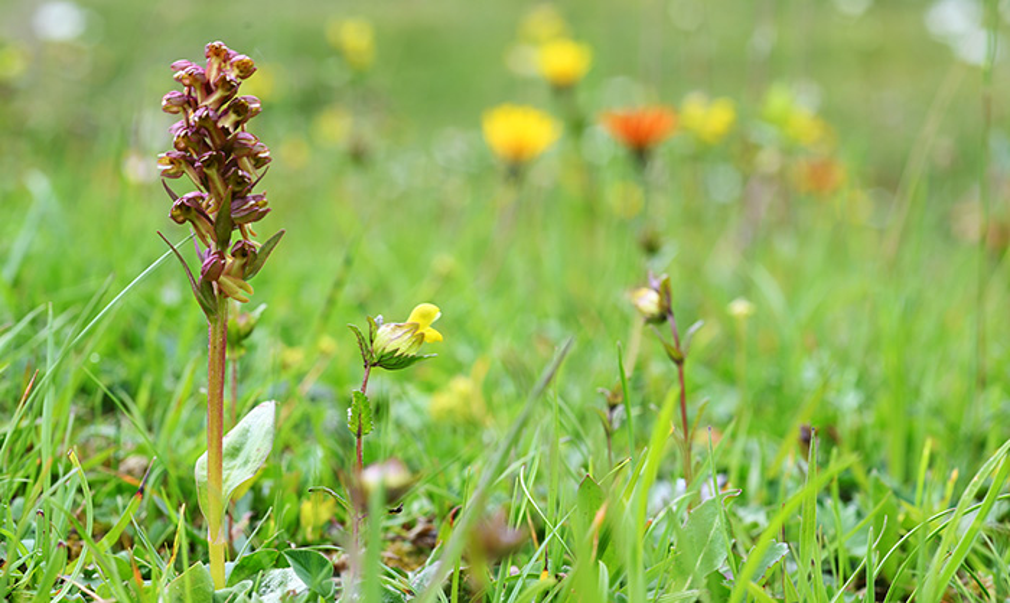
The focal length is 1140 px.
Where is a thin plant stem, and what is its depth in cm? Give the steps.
Position in the image: (215, 436)
Edges: (215, 586), (218, 295)
Apparent size = √((218 - 215)² + (586 - 295)²) = 291 px
True size ≈ 6.7 cm
Distance = focal length · true size / apparent size = 1140 · 6.7 / 291 = 26.2 cm
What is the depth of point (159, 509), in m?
0.33
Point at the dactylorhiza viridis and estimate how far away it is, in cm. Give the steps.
Position in the image: (220, 258)
Edges: (215, 42), (224, 583)
Apparent size = √((224 - 215)² + (583 - 42)²) = 541 px
True size ≈ 12.4 cm
Distance = focal length · true size / apparent size = 1140 · 12.4 / 541 = 26.1 cm
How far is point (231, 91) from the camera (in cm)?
25.7
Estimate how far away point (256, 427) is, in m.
0.28
